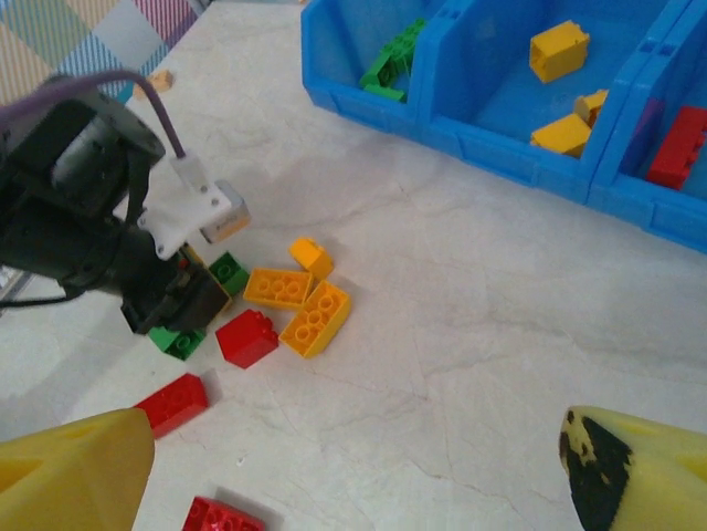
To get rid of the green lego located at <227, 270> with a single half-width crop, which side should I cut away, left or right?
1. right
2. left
2. left
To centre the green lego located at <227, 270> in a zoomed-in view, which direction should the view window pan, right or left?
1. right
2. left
2. left
